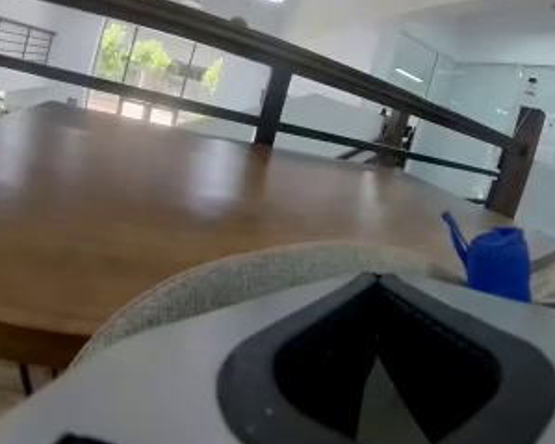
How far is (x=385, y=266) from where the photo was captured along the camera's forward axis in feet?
0.548

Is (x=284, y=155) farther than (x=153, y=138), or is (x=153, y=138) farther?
(x=284, y=155)

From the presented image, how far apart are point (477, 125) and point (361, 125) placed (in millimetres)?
1528

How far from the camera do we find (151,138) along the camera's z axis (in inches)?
20.63

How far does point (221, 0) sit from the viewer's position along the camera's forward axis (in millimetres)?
4866

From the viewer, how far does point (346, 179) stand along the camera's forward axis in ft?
2.032

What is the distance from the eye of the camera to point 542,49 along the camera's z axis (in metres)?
2.108

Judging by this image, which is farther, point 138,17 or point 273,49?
point 273,49

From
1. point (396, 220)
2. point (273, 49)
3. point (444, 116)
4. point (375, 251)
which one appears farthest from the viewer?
point (444, 116)

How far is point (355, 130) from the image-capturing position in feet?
8.093

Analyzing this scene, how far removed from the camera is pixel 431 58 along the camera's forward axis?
3472 millimetres

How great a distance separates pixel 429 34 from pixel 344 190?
428.1 cm

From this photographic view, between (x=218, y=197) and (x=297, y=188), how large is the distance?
0.516 ft

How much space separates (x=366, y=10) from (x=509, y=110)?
254.9 cm

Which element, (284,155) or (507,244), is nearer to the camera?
(507,244)

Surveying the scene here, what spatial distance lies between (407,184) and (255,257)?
674 millimetres

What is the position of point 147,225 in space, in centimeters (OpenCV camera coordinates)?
(-11.4, 0.7, 25.9)

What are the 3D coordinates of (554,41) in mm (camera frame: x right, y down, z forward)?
(3488, -2173, 1928)

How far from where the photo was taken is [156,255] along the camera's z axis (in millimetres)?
224

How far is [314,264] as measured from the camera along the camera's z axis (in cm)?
15.3

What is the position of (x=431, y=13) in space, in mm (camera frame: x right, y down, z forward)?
(1533, -2173, 2099)

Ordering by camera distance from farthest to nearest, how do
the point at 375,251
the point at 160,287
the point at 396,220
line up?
the point at 396,220, the point at 375,251, the point at 160,287

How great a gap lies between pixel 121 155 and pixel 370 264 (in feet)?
1.258
